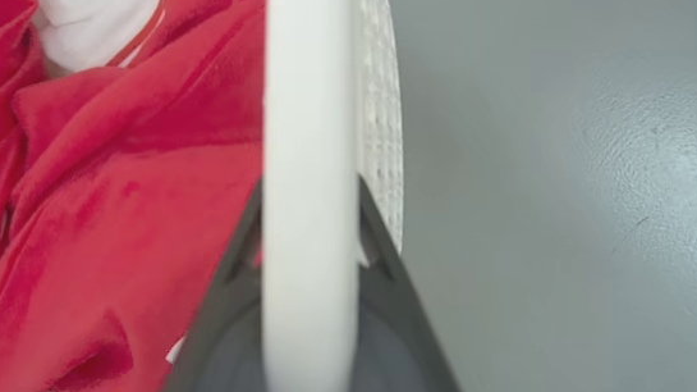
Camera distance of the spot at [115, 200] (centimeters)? 17.9 centimeters.
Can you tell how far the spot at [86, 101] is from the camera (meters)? 0.200 meters.
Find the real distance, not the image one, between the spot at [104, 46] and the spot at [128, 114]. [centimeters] 5.3 centimeters.
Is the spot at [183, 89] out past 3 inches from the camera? Yes.
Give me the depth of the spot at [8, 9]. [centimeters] 20.4 centimeters.
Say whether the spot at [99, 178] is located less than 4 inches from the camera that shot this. No.
